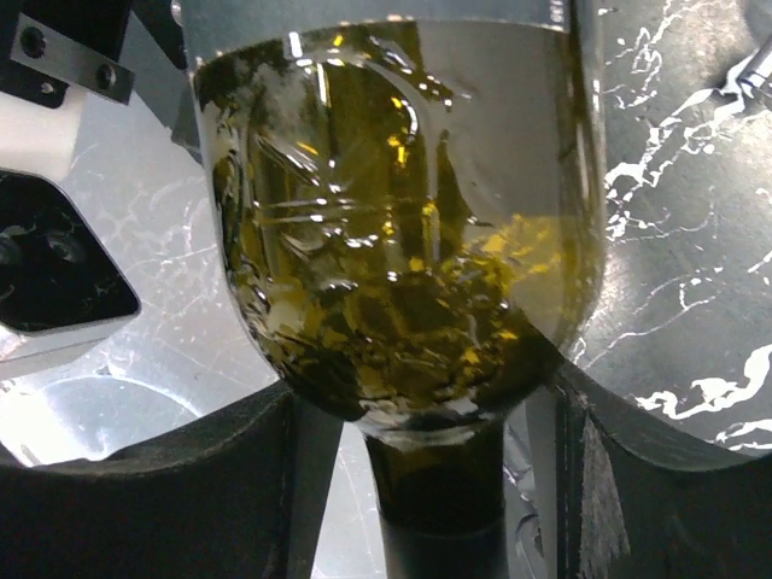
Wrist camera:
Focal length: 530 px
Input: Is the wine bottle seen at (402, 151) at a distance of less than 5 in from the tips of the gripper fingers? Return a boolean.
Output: true
